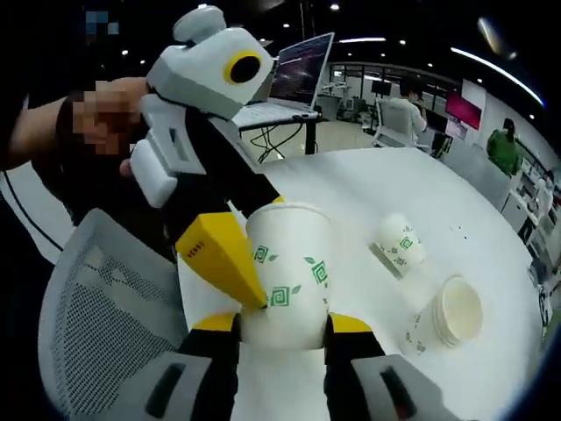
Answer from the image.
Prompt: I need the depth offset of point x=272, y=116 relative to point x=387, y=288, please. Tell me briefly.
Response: Depth-wise, point x=272, y=116 exceeds point x=387, y=288 by 17.3 centimetres.

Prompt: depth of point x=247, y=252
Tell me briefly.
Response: Measured from the camera, point x=247, y=252 is 8.4 centimetres away.

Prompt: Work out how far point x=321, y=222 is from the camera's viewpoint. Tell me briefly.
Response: Seen from the camera, point x=321, y=222 lies at a depth of 11.1 centimetres.

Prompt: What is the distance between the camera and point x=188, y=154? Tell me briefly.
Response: Looking through the camera, point x=188, y=154 is about 7.5 centimetres away.

